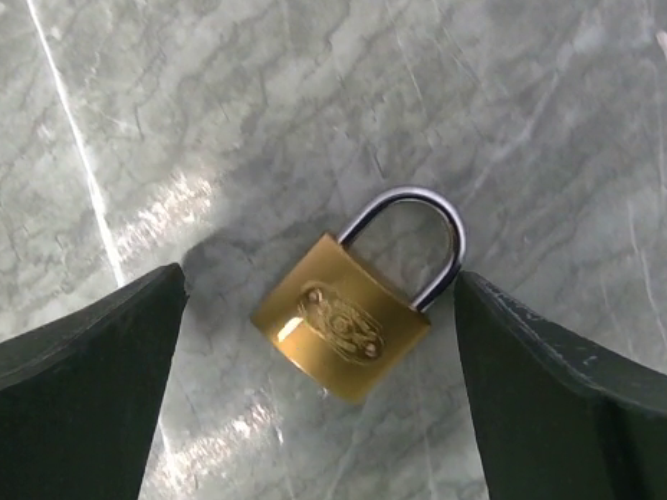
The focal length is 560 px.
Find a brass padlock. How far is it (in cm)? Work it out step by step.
Pixel: (334, 316)
Edges: (297, 367), (449, 202)
Apparent span = √((449 - 297)² + (367 - 202)²) = 224 px
Physical span ≈ 5.9 cm
Distance = focal length · physical span / apparent span = 560 · 5.9 / 224 = 14.8 cm
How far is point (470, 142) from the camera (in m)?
0.15
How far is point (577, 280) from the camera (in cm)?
15.2
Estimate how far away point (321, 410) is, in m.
0.16
